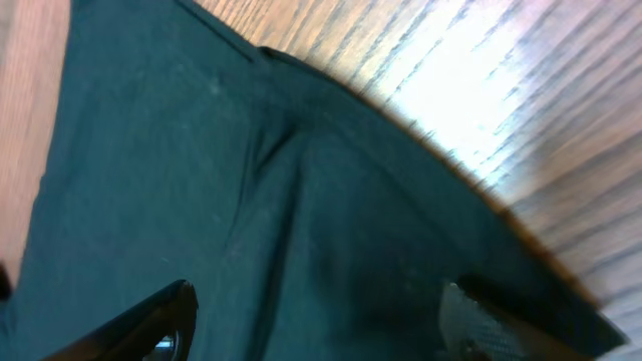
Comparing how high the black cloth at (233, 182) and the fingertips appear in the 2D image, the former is higher.
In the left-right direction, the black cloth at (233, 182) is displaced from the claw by 45 mm to the left.
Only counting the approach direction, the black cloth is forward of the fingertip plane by 82 mm.
